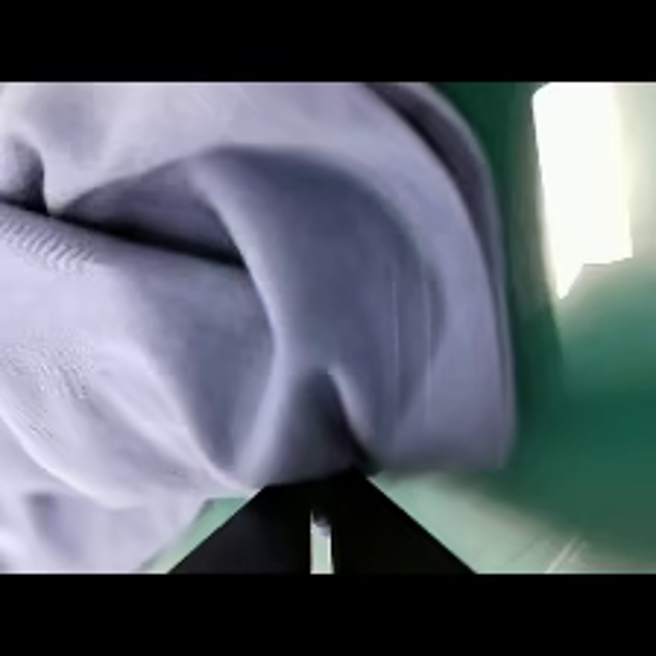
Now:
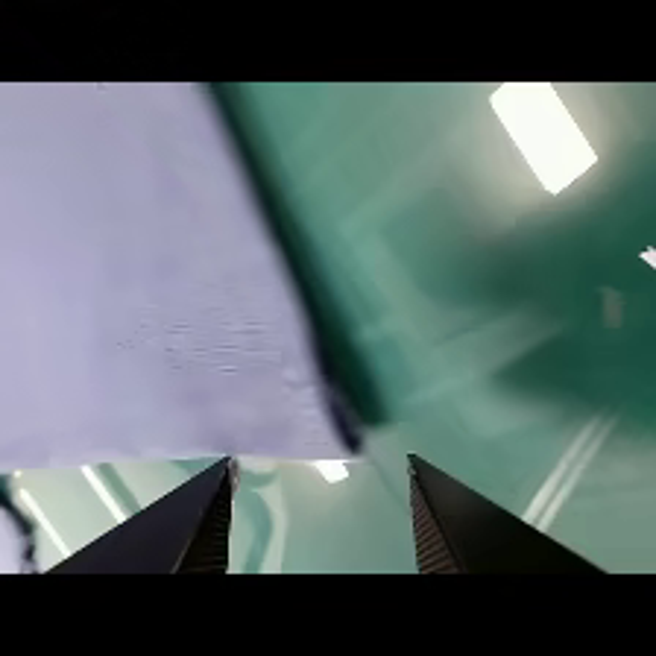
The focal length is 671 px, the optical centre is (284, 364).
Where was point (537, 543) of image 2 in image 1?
on the gripper
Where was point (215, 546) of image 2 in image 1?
on the gripper
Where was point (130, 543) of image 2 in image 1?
on the gripper
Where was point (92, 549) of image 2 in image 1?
on the gripper
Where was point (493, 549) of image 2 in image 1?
on the gripper
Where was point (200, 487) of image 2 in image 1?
on the gripper
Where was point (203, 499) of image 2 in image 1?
on the gripper
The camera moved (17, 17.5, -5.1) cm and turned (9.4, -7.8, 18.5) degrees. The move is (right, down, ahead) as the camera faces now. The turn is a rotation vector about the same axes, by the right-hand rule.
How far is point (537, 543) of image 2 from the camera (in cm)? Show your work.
In image 1: it moves with the camera, so can't triangulate
Estimated depth ≈ 13.7 cm
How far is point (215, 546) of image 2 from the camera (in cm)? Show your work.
In image 1: it moves with the camera, so can't triangulate
Estimated depth ≈ 17.6 cm
